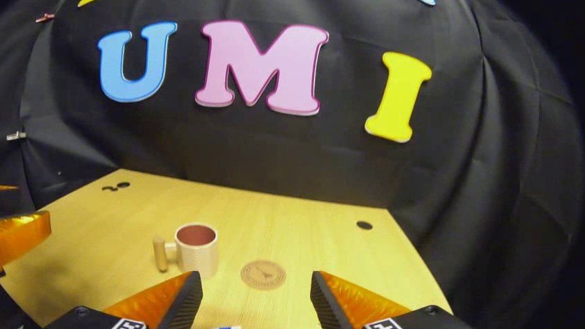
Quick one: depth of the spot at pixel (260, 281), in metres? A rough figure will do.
0.35 metres
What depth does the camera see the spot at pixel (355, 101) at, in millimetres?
620 millimetres
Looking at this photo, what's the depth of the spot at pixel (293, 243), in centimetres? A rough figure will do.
50 centimetres
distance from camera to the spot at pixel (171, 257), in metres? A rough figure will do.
0.36 metres
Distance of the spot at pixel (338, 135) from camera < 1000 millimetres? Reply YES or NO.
YES
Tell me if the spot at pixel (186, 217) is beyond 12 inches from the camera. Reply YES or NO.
YES
